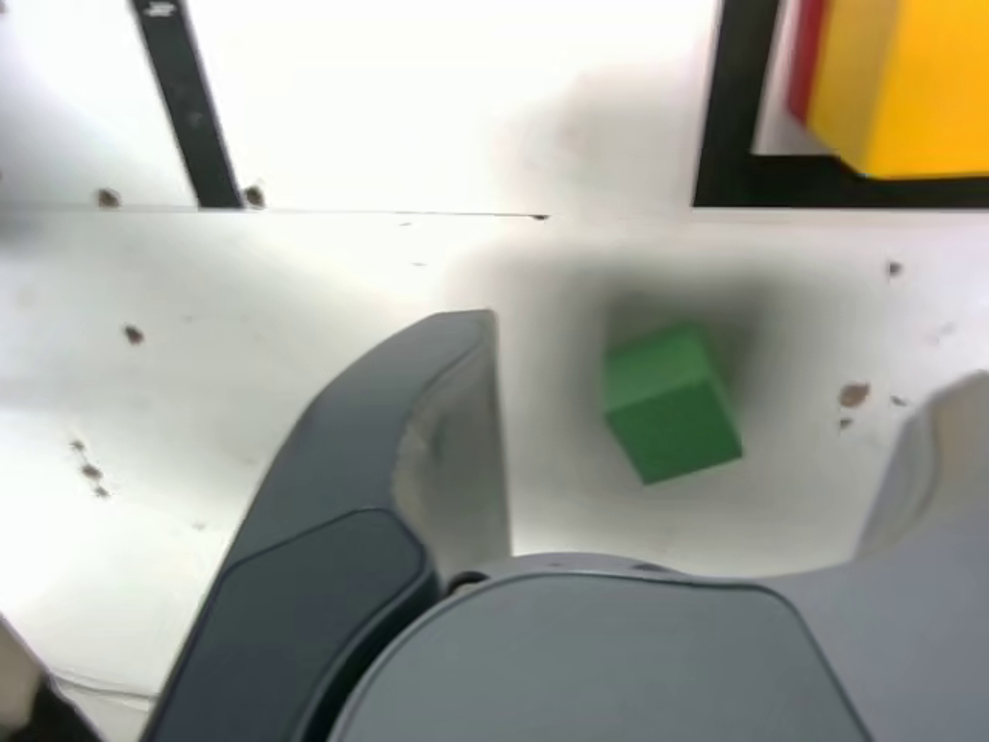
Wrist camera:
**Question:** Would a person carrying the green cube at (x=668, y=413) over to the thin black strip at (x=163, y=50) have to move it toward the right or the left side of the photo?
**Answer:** Left.

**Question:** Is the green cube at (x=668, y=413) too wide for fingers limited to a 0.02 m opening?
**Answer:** Yep.

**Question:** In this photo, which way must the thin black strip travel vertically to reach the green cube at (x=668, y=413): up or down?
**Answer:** Down.

